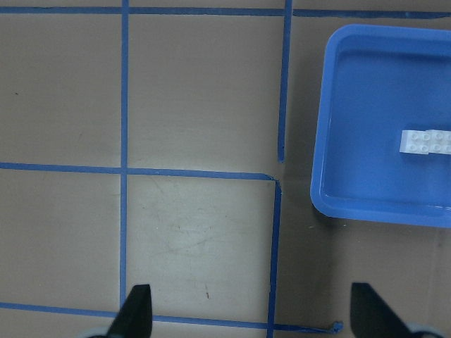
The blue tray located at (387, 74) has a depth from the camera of 47.2 cm.
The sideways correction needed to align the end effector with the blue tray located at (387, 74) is 21.7 cm to the right.
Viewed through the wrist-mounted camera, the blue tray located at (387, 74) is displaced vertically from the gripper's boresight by 16.0 cm up.
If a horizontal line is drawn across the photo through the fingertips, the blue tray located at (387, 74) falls above it.
